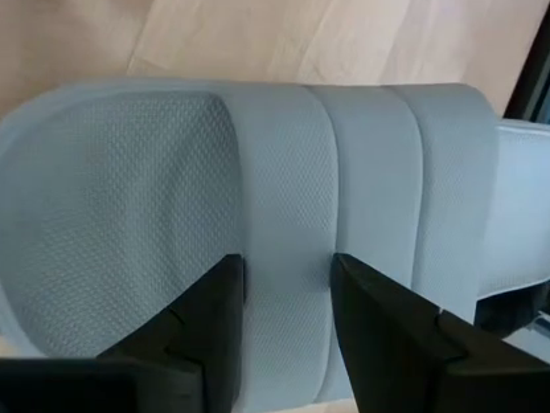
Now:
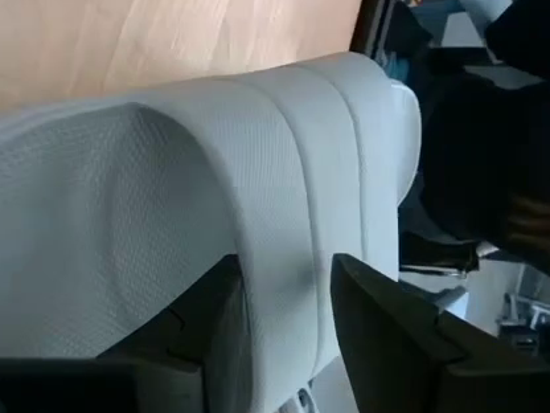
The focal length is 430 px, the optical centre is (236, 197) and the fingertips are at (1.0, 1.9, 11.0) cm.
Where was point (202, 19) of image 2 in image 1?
[374, 44]
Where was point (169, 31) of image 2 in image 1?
[344, 56]
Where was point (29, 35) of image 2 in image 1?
[234, 60]
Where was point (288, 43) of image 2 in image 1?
[454, 65]
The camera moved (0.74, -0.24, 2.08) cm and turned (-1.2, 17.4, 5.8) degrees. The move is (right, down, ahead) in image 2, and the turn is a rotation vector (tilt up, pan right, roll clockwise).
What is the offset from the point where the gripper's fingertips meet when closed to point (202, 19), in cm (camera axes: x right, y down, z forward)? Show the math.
In image 1: (374, 44)
Lens distortion: small
Without the rotation = (374, 44) rotated by (1.2, -17.4, -5.8) degrees = (224, 34)
Shift in x = 224 − 202 = 22 px
Pixels from centre = 224 − 236 = -12 px
Depth = (focal length × move right − pixels from centre × move ahead) / shift = (430 × 0.74 − (-12) × 2.08) / 22 = (318.2 − (-24.96)) / 22 = 343.16 / 22 = 15.6 cm
Right of the camera = (x − centre x) × depth / focal length = (202 − 236) × 15.6 / 430 = -1.2 cm
Down from the camera = (y − centre y) × depth / focal length = (19 − 197) × 15.6 / 430 = -6.5 cm
Offset = (right, down, depth) − fingertips = (-1.2, -6.5, 15.6) − (1.0, 1.9, 11.0) = (-2.2, -8.4, 4.6) cm
Between the fingers? no
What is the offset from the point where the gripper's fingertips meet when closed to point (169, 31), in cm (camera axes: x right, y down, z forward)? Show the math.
In image 1: (344, 56)
Lens distortion: small
Without the rotation = (344, 56) rotated by (1.2, -17.4, -5.8) degrees = (197, 46)
Shift in x = 197 − 169 = 28 px
Pixels from centre = 197 − 236 = -39 px
Depth = (focal length × move right − pixels from centre × move ahead) / shift = (430 × 0.74 − (-39) × 2.08) / 28 = (318.2 − (-81.12)) / 28 = 399.32 / 28 = 14.3 cm
Right of the camera = (x − centre x) × depth / focal length = (169 − 236) × 14.3 / 430 = -2.2 cm
Down from the camera = (y − centre y) × depth / focal length = (31 − 197) × 14.3 / 430 = -5.5 cm
Offset = (right, down, depth) − fingertips = (-2.2, -5.5, 14.3) − (1.0, 1.9, 11.0) = (-3.2, -7.4, 3.3) cm
Between the fingers? no
